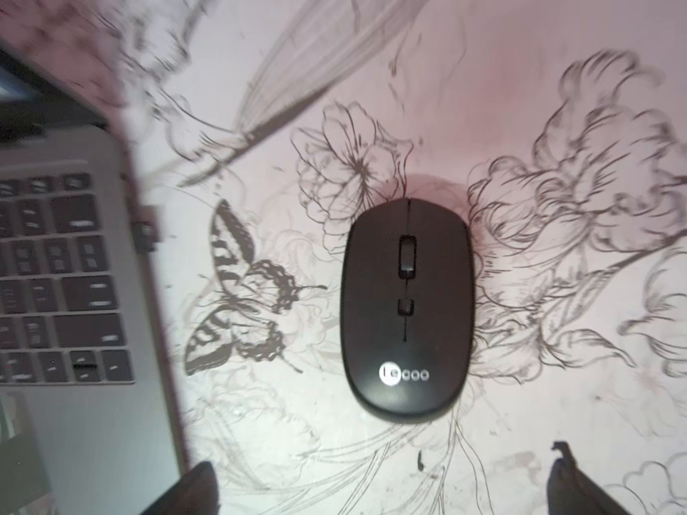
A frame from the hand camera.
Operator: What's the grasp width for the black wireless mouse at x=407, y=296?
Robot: ~0.056 metres
